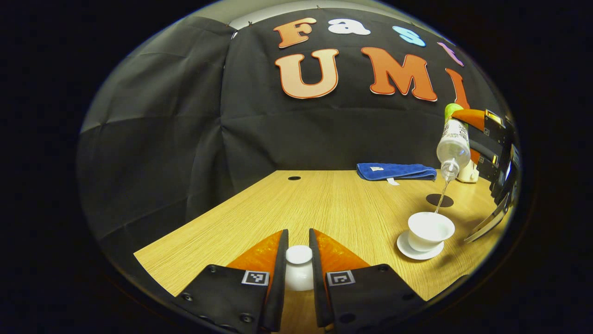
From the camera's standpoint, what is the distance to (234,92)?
2.002 ft

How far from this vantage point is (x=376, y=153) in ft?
1.998

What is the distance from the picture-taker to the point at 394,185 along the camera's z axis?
458 mm

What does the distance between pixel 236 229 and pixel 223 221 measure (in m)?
0.053

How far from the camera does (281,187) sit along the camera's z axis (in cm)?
54.4

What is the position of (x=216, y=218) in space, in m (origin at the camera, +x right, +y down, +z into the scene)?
(-0.196, 0.133, 0.310)

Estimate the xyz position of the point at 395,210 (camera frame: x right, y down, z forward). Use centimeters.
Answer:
(24.9, 11.4, 30.1)

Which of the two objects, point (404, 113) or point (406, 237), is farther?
point (404, 113)

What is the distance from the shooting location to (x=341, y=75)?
1.700 feet

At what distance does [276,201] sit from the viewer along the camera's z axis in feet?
1.397

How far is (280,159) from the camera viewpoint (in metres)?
0.727

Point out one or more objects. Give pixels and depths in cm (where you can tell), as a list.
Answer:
- coaster (439, 200)
- cup (429, 230)
- saucer (407, 247)
- lid (299, 268): 8.6 cm
- cloth (396, 171): 51.9 cm
- bottle (453, 144)

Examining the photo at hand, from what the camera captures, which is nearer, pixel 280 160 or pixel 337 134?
pixel 337 134

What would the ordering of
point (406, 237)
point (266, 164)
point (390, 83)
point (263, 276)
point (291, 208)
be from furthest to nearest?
point (266, 164) > point (390, 83) > point (291, 208) > point (406, 237) > point (263, 276)

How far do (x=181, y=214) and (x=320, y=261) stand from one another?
0.613 metres

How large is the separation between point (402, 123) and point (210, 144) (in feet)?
2.908

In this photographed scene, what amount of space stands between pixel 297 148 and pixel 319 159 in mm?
123

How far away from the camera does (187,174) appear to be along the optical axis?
483 millimetres
